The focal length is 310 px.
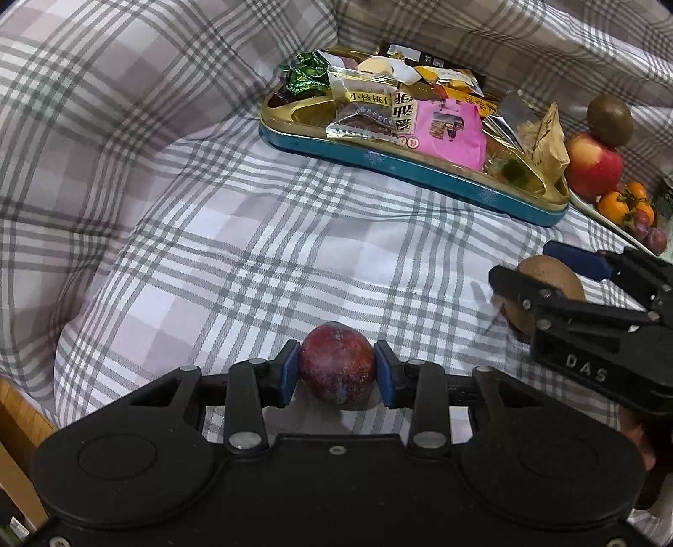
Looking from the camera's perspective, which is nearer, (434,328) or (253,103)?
(434,328)

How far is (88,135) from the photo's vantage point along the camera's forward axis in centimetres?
14.7

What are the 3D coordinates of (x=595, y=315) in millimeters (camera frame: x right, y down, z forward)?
(113, 18, 104)

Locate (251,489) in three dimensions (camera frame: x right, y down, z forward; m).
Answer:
(-0.016, 0.039, 0.046)

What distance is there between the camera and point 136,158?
207 millimetres

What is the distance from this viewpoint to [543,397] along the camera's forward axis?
0.07 meters

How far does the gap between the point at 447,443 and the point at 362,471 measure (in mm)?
20

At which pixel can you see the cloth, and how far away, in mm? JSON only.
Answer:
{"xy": [261, 269], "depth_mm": 193}

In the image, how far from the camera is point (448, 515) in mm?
39

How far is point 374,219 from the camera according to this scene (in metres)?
0.22

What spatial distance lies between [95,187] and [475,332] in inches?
11.31

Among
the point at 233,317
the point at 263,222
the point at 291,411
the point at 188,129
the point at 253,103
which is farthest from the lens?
the point at 253,103

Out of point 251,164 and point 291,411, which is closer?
point 291,411

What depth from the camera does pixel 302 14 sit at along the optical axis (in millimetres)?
277

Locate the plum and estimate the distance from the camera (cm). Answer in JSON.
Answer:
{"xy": [336, 366], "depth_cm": 12.7}

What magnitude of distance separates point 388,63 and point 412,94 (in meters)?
0.07

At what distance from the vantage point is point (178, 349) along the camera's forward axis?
0.525 feet

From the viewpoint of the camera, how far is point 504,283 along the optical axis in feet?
0.55

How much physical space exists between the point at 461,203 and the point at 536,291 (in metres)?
0.12
